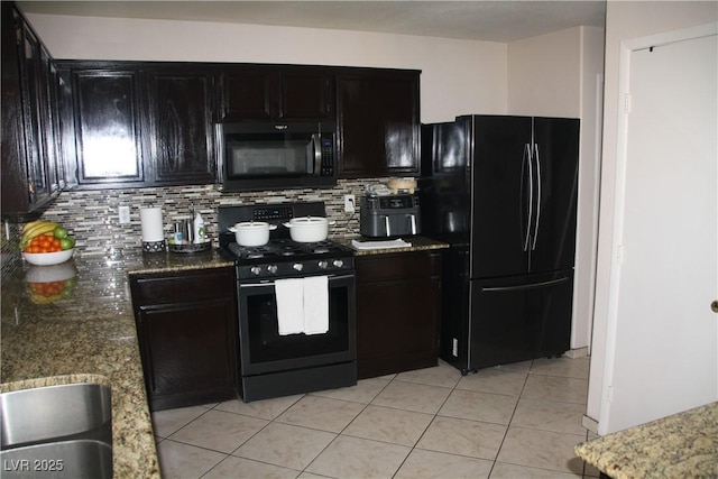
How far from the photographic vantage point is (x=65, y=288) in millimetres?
2805

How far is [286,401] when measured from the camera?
12.0ft

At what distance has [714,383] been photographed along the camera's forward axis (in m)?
2.64

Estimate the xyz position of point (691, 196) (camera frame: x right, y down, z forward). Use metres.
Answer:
(1.50, -0.19, 2.67)

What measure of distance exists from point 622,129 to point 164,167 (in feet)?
8.64

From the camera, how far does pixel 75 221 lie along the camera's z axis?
3803 millimetres

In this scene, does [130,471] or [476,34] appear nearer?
[130,471]

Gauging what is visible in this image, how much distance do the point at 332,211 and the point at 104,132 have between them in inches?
64.0

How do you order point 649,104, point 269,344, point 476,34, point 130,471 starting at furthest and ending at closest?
point 476,34 → point 269,344 → point 649,104 → point 130,471

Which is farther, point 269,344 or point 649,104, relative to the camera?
point 269,344

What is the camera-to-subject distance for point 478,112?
475 cm

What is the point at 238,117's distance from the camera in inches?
149

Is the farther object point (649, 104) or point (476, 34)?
point (476, 34)

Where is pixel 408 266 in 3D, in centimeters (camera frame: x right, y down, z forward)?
(34, 18, 400)

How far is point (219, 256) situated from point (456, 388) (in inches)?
68.3

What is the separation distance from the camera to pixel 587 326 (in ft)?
14.5

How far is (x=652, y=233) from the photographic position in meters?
2.87

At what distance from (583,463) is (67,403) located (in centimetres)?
238

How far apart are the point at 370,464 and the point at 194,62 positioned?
259cm

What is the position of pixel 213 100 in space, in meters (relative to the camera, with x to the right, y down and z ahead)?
(-0.91, -0.87, 3.73)

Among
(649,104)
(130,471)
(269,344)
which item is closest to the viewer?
(130,471)

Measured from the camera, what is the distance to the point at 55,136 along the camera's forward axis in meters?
3.29

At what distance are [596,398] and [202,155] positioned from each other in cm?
273
